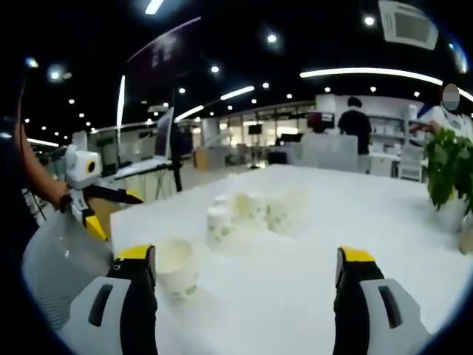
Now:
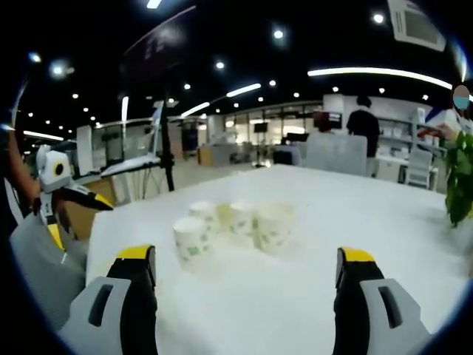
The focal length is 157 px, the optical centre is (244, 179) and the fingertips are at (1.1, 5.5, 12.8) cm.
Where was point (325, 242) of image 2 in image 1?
[323, 235]
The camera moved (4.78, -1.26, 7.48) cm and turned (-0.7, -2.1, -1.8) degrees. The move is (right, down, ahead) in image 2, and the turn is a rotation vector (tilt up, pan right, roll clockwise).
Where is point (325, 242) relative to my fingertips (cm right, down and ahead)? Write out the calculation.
Match in image 1: (323, 235)
Lens distortion: too large to triangulate
Estimated depth ≈ 28.1 cm
Right of the camera ≈ 17.3 cm
Down from the camera ≈ 13.4 cm
Offset = (right, down, depth) - fingertips = (17.3, 13.4, 28.1) - (1.1, 5.5, 12.8) = (16.2, 7.9, 15.3) cm
Between the fingers? no
